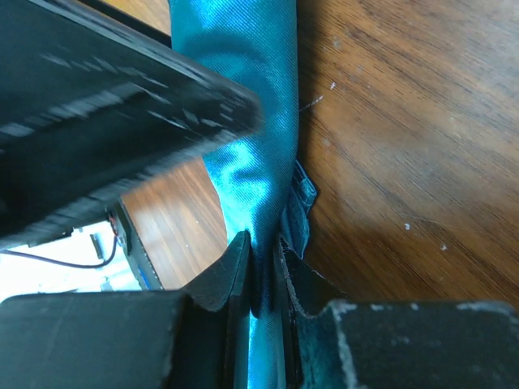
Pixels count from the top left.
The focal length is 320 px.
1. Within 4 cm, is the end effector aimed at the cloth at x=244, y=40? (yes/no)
No
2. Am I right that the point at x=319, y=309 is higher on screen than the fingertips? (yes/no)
No
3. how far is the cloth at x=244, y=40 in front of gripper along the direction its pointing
Approximately 3.2 cm
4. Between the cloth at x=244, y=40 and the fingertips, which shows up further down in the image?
The fingertips
